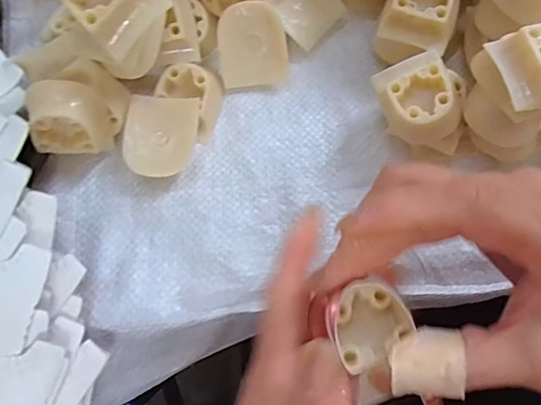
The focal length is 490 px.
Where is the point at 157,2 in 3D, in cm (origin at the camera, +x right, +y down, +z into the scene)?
(-5.2, -9.2, 22.8)

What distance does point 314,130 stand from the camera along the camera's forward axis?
28.8 centimetres

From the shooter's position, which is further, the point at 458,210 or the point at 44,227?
the point at 44,227

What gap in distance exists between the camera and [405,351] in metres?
0.164

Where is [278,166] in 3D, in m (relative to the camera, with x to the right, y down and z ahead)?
(0.005, -0.021, 0.283)

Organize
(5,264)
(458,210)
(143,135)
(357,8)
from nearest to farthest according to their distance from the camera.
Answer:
(458,210) < (5,264) < (143,135) < (357,8)

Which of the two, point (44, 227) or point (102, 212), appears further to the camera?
point (102, 212)

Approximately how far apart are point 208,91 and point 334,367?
17.9cm

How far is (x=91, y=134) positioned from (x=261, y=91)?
9.9 centimetres

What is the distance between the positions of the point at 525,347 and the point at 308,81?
0.641ft

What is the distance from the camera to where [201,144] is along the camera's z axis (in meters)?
0.291

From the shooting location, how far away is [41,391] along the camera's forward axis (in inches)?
9.67

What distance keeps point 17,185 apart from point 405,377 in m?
0.201

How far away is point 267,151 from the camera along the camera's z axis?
0.937ft

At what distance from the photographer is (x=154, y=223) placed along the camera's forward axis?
0.281m

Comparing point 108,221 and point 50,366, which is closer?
point 50,366

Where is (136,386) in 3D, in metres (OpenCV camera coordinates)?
(-0.076, 0.104, 0.294)

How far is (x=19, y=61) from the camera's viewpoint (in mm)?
272

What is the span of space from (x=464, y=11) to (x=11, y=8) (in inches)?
11.05

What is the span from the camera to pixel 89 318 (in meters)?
0.262

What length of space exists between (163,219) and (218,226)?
3.1 centimetres

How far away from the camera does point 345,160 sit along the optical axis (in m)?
0.284

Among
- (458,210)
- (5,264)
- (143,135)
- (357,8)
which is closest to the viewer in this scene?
(458,210)
